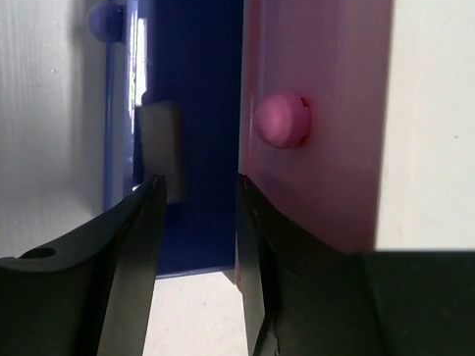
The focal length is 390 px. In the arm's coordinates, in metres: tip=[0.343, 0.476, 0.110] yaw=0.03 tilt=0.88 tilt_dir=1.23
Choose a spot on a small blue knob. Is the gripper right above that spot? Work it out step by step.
Small blue knob: at (105, 19)
Spot straight below the gripper: (146, 155)
Offset right in the image ≈ -0.029 m
Offset up in the image ≈ 0.069 m
Image right, in the arm's axes = (cos(yaw), sin(yaw)) = (cos(0.03), sin(0.03)) = (1.000, 0.030)
Image up, in the arm's axes = (-sin(yaw), cos(yaw)) = (-0.030, 1.000)
Move = offset right · image right + offset up · image up = -0.029 · (1.000, 0.030) + 0.069 · (-0.030, 1.000) = (-0.031, 0.068) m
New position = tip + move = (0.343, 0.476) + (-0.031, 0.068) = (0.312, 0.544) m
Distance to move = √((-0.031)² + 0.068²) = 0.075 m
Lined up (within 0.02 m)? 0.075 ≥ 0.02, so no
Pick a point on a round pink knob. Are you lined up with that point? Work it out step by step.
Round pink knob: at (282, 115)
Spot straight below the gripper: (146, 155)
Offset right in the image ≈ 0.013 m
Offset up in the image ≈ 0.027 m
Image right, in the arm's axes = (cos(yaw), sin(yaw)) = (cos(0.03), sin(0.03)) = (1.000, 0.030)
Image up, in the arm's axes = (-sin(yaw), cos(yaw)) = (-0.030, 1.000)
Move = offset right · image right + offset up · image up = 0.013 · (1.000, 0.030) + 0.027 · (-0.030, 1.000) = (0.012, 0.027) m
New position = tip + move = (0.343, 0.476) + (0.012, 0.027) = (0.355, 0.503) m
Distance to move = √(0.012² + 0.027²) = 0.030 m
Lined up (within 0.02 m)? 0.030 ≥ 0.02, so no
